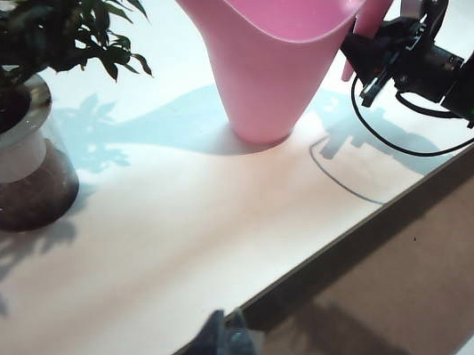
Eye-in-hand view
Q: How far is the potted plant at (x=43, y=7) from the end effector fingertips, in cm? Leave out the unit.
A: 20.9
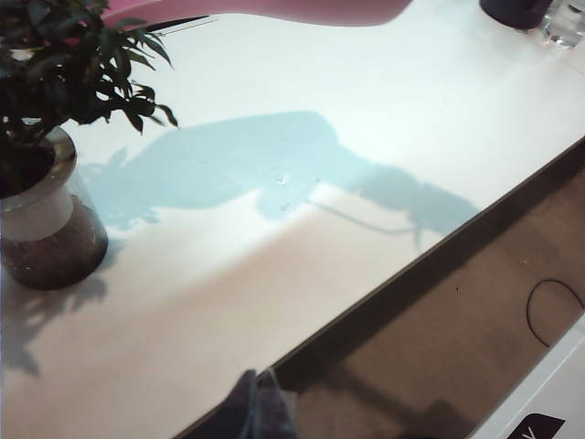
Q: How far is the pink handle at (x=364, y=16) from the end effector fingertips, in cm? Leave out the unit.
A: 39.3
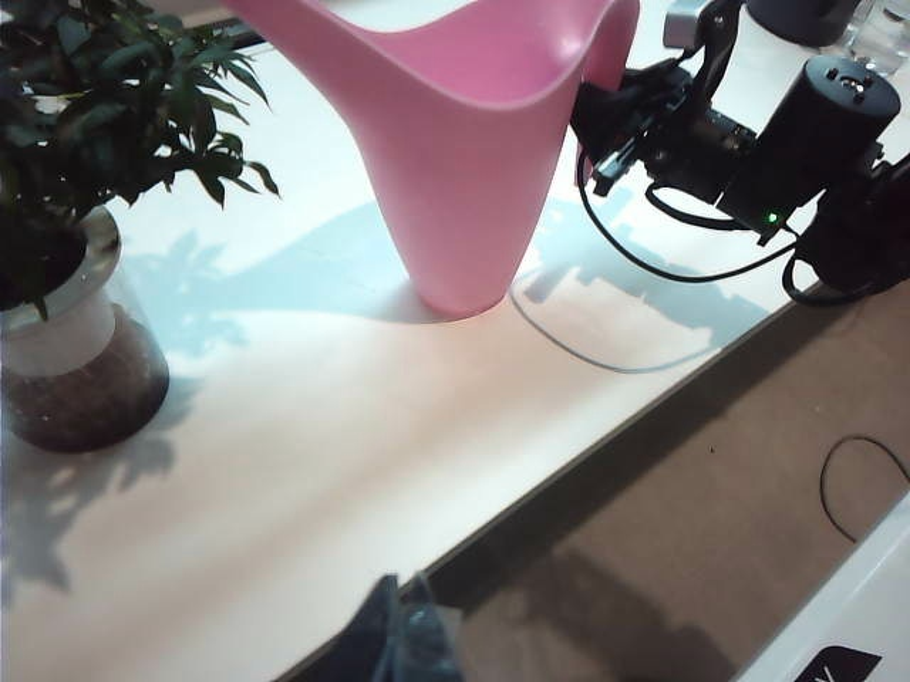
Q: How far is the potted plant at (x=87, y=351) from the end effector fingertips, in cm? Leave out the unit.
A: 35.7
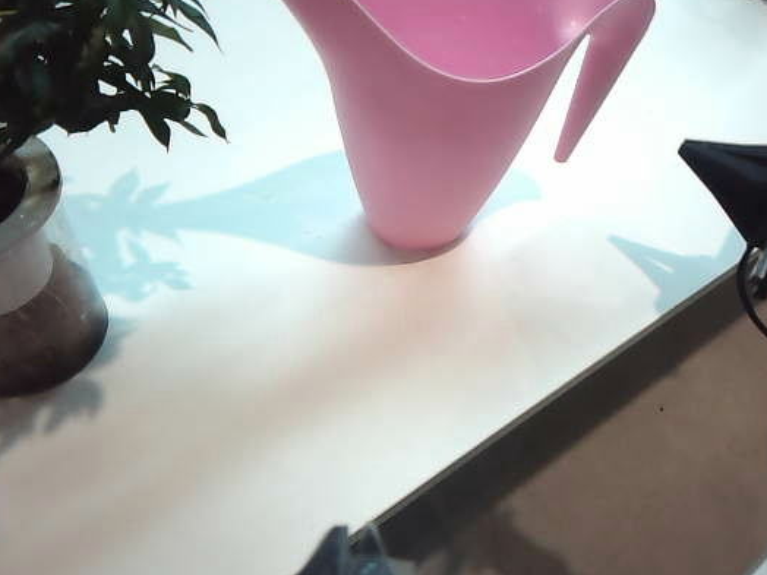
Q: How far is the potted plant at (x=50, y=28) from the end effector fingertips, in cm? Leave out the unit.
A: 21.1
